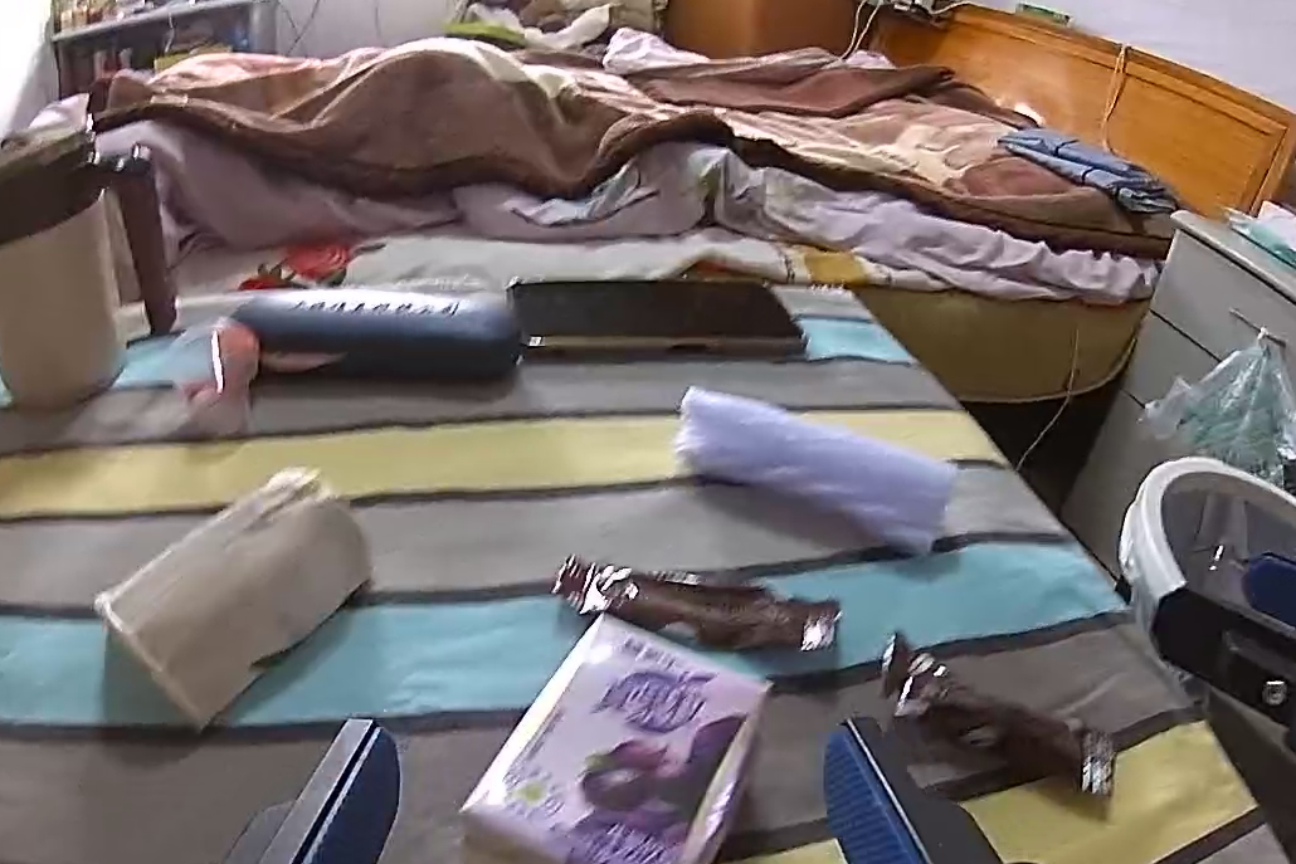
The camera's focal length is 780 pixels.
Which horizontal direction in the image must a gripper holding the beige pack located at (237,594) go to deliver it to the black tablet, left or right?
Right.

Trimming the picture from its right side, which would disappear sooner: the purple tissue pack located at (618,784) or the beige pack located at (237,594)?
The purple tissue pack.

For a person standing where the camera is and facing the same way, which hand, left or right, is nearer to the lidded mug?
Left.

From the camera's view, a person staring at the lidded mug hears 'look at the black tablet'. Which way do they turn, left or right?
Right.

